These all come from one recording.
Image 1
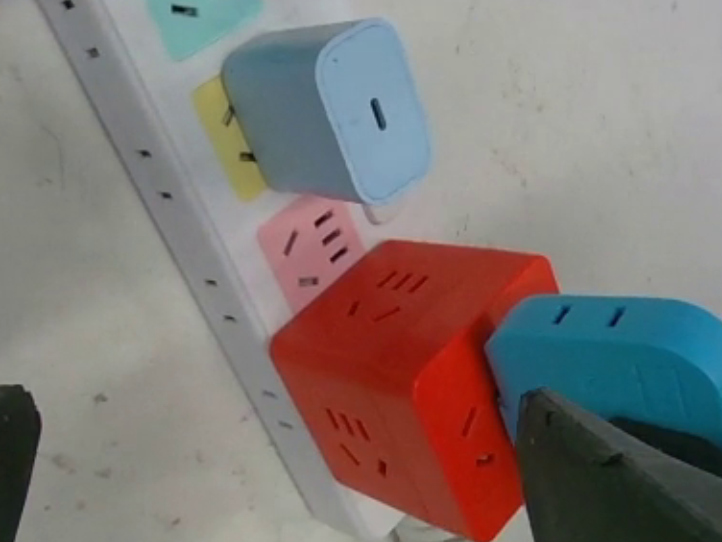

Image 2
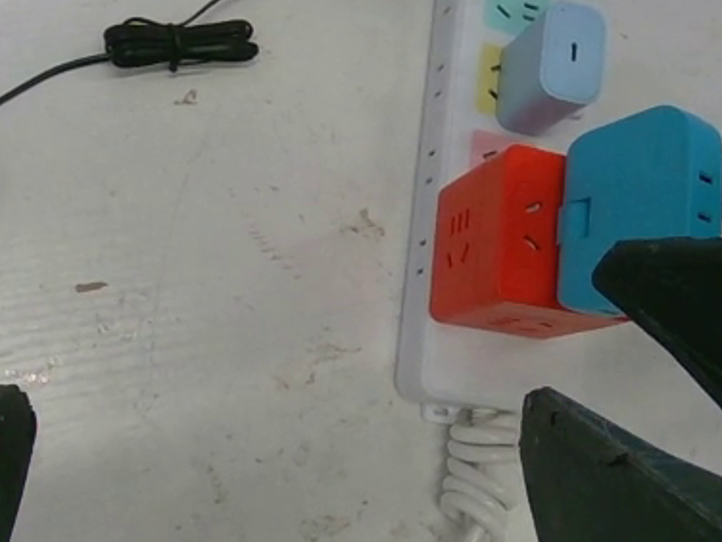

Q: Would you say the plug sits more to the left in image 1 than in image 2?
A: yes
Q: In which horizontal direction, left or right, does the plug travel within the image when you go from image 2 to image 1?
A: left
